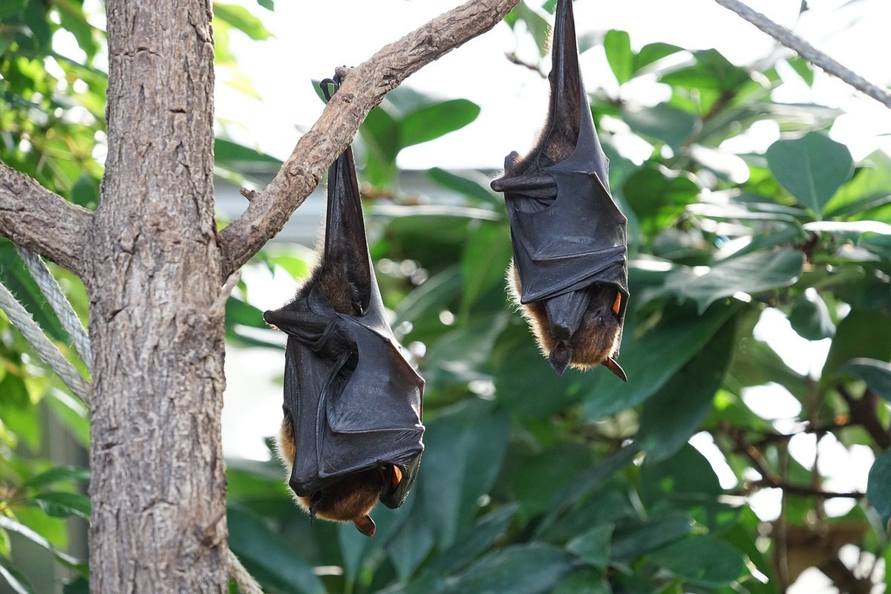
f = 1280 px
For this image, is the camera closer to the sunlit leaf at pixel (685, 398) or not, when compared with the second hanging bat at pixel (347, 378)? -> nope
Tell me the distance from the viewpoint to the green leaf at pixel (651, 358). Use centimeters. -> The green leaf at pixel (651, 358) sits about 109 cm away.
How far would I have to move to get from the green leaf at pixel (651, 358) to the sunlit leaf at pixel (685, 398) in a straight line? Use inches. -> approx 3 in
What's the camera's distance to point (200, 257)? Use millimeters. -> The depth is 770 mm.
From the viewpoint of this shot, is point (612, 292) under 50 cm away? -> nope
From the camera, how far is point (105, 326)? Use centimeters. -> Its depth is about 76 cm.
